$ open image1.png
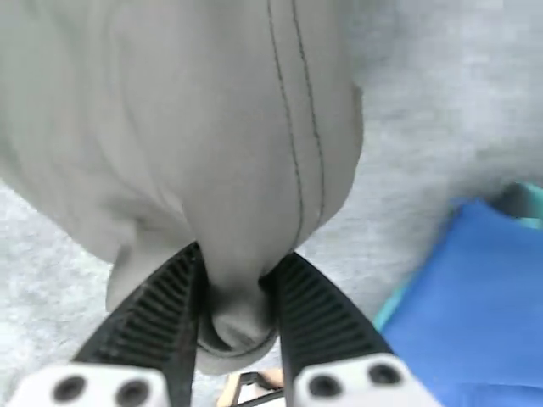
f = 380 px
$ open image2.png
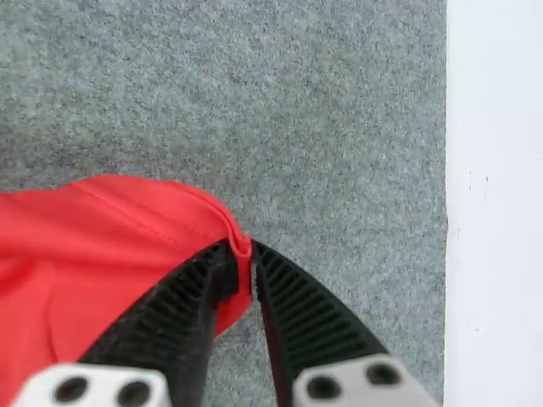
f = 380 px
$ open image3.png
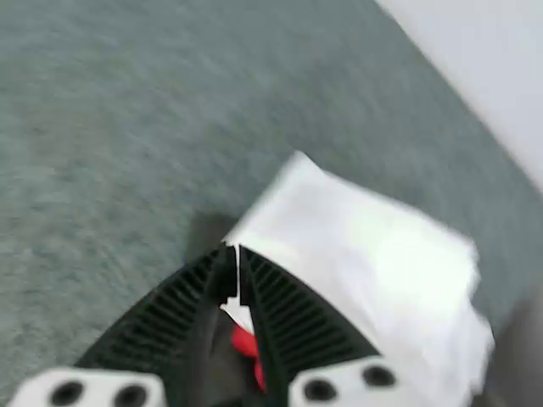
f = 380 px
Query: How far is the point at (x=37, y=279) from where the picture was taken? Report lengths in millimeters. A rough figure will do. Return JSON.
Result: {"result_mm": 318}
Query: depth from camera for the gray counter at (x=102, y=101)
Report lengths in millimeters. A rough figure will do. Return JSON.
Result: {"result_mm": 369}
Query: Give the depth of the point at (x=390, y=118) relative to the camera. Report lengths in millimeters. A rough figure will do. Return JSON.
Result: {"result_mm": 395}
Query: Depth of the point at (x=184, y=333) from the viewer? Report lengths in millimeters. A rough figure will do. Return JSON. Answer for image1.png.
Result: {"result_mm": 91}
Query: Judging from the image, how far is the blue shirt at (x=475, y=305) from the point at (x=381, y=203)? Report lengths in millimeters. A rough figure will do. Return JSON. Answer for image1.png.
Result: {"result_mm": 65}
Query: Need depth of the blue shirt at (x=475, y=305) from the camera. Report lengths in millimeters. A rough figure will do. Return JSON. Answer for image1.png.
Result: {"result_mm": 184}
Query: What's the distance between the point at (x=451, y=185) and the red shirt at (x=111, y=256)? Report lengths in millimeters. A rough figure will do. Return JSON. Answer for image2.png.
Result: {"result_mm": 297}
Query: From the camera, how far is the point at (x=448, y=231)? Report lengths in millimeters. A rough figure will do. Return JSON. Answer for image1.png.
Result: {"result_mm": 191}
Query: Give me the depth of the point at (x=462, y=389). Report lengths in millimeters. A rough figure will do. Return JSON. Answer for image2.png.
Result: {"result_mm": 348}
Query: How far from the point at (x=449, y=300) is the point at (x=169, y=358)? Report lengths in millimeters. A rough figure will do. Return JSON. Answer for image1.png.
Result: {"result_mm": 153}
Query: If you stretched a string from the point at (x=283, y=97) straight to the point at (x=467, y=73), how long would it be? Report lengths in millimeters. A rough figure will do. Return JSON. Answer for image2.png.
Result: {"result_mm": 197}
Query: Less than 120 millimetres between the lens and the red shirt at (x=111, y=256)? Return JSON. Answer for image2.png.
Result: {"result": false}
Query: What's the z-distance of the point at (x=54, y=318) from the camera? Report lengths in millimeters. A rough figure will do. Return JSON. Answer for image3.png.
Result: {"result_mm": 310}
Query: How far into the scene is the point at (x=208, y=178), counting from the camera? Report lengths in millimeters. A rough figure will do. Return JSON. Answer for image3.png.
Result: {"result_mm": 355}
